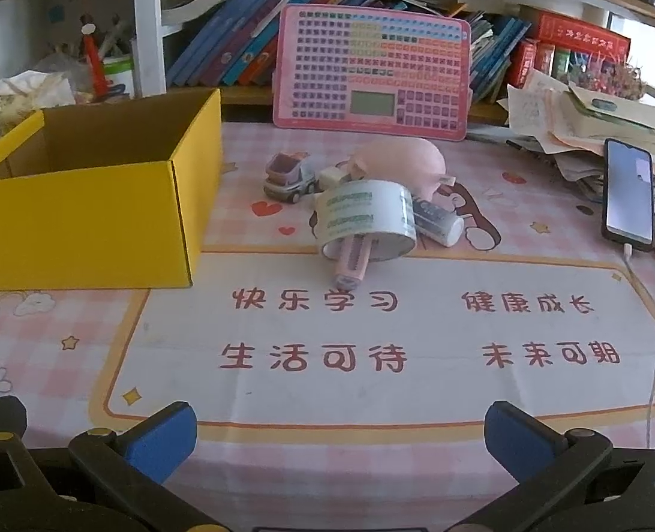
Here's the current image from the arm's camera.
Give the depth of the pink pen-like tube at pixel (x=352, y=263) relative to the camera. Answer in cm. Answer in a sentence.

Relative to the camera, the pink pen-like tube at pixel (x=352, y=263) sits at a depth of 38.3 cm.

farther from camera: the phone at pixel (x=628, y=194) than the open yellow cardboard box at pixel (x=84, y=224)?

Yes

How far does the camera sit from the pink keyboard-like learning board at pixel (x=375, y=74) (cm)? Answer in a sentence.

The camera is separated from the pink keyboard-like learning board at pixel (x=375, y=74) by 68.1 cm.

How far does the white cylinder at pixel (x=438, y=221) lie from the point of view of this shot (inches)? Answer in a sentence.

Along the camera's viewing axis, the white cylinder at pixel (x=438, y=221) is 17.1 in out.

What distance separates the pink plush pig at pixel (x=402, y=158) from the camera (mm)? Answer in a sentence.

The range from the camera to the pink plush pig at pixel (x=402, y=158) is 477 mm.

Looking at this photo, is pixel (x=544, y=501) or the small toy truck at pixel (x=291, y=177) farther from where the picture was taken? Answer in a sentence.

Between pixel (x=544, y=501) and the small toy truck at pixel (x=291, y=177), the object deeper in the scene is the small toy truck at pixel (x=291, y=177).

